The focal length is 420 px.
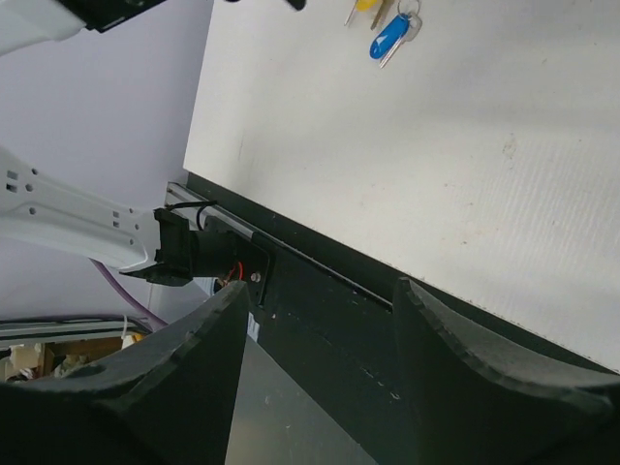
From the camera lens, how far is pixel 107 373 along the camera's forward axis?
0.069 meters

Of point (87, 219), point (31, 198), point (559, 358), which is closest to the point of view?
point (559, 358)

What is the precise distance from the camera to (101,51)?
69.1 centimetres

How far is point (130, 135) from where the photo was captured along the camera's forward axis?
0.756 metres

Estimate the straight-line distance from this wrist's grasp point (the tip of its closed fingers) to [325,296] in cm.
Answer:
28.9

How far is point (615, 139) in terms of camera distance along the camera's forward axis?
237mm

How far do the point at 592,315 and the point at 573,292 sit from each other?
16mm

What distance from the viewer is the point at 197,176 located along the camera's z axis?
0.743 m

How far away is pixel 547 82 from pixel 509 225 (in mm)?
97

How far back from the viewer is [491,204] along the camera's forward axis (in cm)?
29.5

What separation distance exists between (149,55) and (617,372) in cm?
78.0

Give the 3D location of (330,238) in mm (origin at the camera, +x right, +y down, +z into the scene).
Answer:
(22, 7, 435)

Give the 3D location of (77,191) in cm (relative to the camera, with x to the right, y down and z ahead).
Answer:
(-21.2, -3.8, 38.8)

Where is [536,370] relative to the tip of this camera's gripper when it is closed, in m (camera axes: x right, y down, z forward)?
(0.034, 0.004, -0.081)

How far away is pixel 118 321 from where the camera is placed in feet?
2.759

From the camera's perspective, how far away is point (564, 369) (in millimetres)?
70

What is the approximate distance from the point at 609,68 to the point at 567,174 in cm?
6.6

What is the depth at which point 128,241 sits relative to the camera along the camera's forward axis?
0.439 m

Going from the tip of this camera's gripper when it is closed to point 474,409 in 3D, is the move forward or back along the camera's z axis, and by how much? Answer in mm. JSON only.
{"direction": "back", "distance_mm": 80}

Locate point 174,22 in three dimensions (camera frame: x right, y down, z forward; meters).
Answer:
(-0.234, -0.365, 0.734)

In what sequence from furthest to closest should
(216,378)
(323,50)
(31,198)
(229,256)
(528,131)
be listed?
(229,256)
(323,50)
(31,198)
(528,131)
(216,378)

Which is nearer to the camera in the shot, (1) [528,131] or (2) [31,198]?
(1) [528,131]

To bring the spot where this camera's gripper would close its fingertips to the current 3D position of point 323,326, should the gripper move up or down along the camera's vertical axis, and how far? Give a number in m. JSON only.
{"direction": "down", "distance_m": 0.079}

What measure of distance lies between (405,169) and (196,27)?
0.584 metres

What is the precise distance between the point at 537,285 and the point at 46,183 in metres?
0.386

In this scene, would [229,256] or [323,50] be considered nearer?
[323,50]

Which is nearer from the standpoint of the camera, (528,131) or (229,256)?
(528,131)
